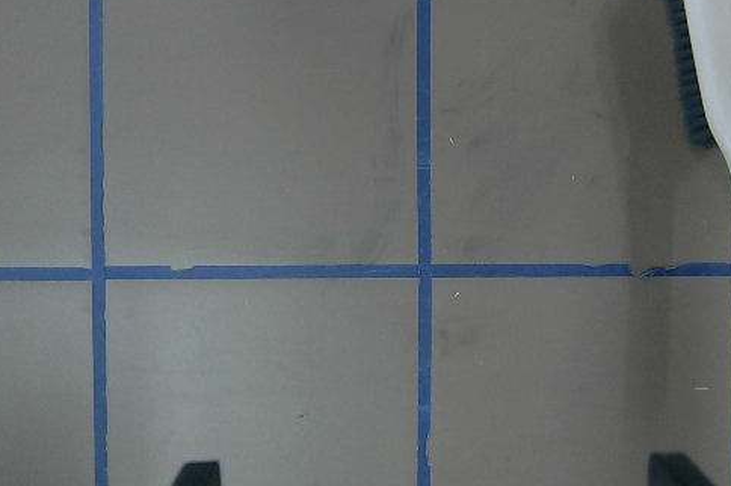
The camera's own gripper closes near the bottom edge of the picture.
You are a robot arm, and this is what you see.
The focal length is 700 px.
what move, relative to the hand itself, reaches the brush at (719, 91)
No need to be exact. Say it as you would aloud.
Two hundred fifteen millimetres to the right; one hundred sixteen millimetres up; three hundred nineteen millimetres forward
